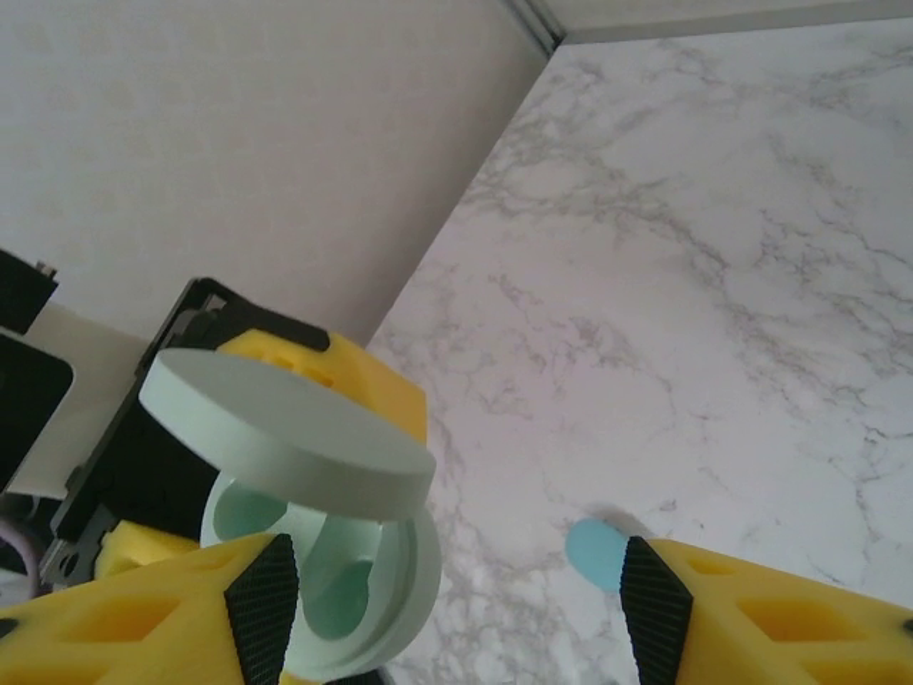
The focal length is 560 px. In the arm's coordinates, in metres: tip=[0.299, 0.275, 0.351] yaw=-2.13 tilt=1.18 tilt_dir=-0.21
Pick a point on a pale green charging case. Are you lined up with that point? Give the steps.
Pale green charging case: pixel (315, 470)
Where the gripper would land if it went straight down: (848, 667)
Offset right in the picture ≈ -0.014 m
Offset up in the picture ≈ 0.011 m
Picture right, in the arm's axes = (cos(yaw), sin(yaw)) = (cos(-2.13), sin(-2.13)) = (-0.531, -0.848)
Picture up, in the arm's axes = (-sin(yaw), cos(yaw)) = (0.848, -0.531)
Move = offset right · picture right + offset up · picture up = -0.014 · (-0.531, -0.848) + 0.011 · (0.848, -0.531) = (0.017, 0.006) m
New position = tip + move = (0.299, 0.275) + (0.017, 0.006) = (0.316, 0.281) m
Length of the move = √(0.017² + 0.006²) = 0.018 m
Lined up (within 0.02 m)? 0.018 < 0.02, so yes
